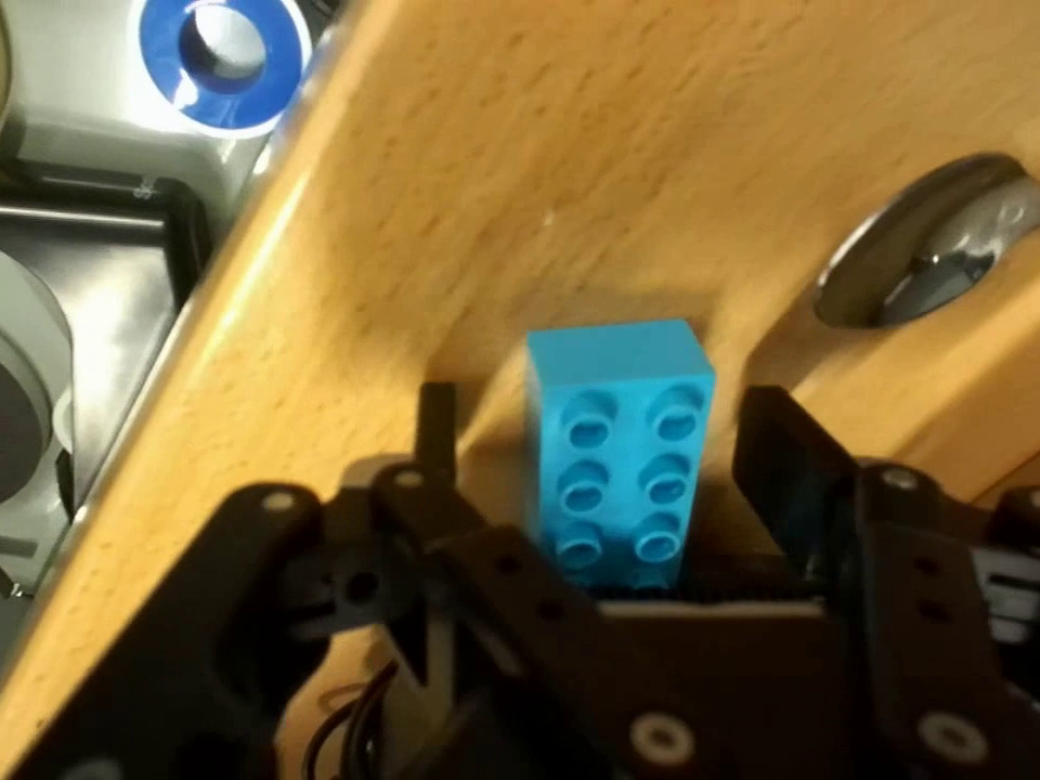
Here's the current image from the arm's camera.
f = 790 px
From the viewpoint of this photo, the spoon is 14.1 centimetres away.
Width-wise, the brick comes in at 3.2 centimetres.
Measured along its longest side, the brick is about 5.6 centimetres.
